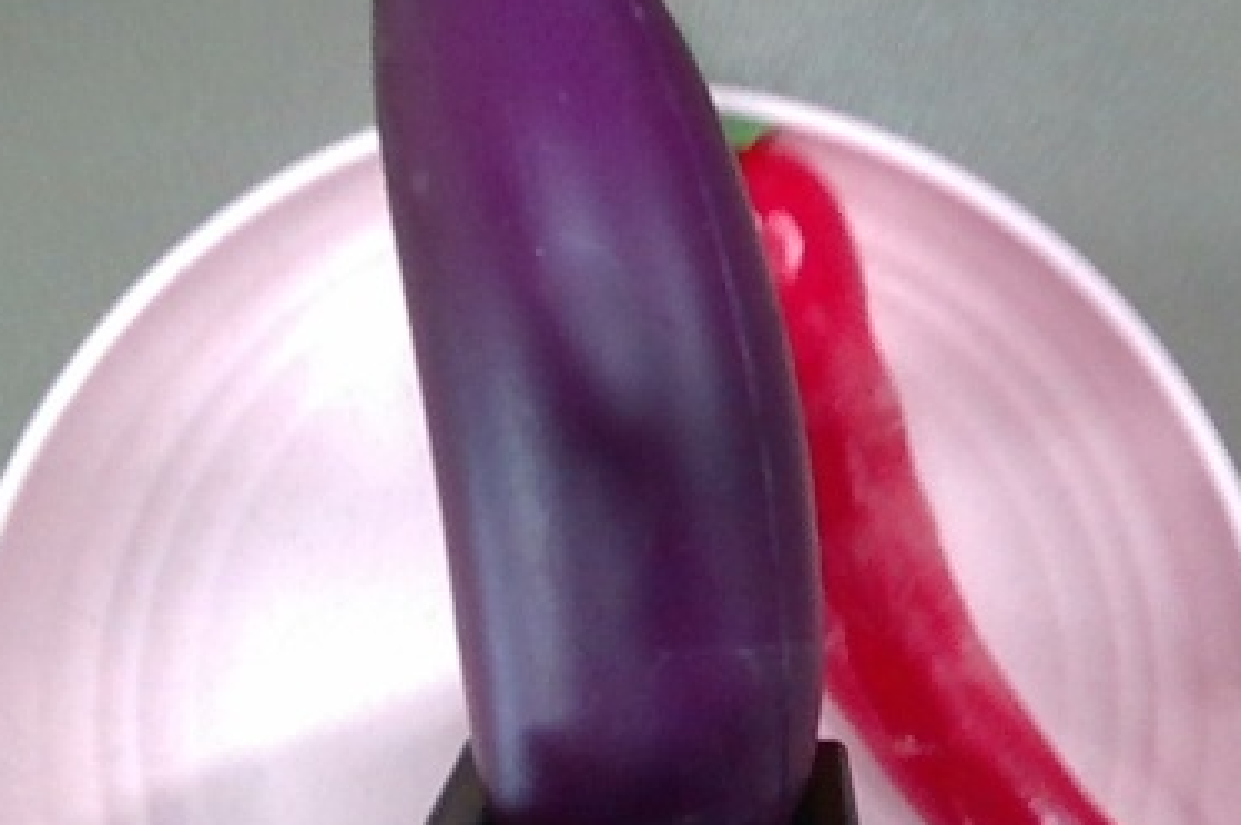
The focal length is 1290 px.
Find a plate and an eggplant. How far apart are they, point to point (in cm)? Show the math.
Plate: at (201, 710), depth ≈ 20.5 cm
Eggplant: at (600, 344), depth ≈ 11.9 cm
Offset across the image ≈ 9.4 cm
Depth offset = 20.5 - 11.9 = 8.6 cm
Total distance = √(offset across the image² + depth offset²) = √(9.4² + 8.6²) = 12.7 cm
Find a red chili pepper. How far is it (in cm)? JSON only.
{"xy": [916, 683], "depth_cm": 18.5}
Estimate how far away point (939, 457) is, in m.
0.21
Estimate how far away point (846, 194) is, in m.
0.20
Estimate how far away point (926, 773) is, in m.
0.18
